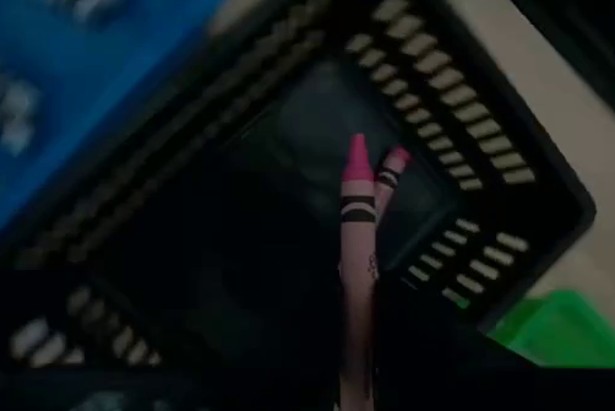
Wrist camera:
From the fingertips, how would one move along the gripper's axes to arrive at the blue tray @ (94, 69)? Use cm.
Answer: Move 9.1cm to the left, 5.8cm up and 5.3cm forward.
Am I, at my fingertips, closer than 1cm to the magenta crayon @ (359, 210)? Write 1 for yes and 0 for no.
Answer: 0
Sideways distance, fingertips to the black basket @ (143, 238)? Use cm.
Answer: 7.8cm to the left.
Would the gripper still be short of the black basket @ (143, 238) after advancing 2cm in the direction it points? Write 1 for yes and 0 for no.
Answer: 1
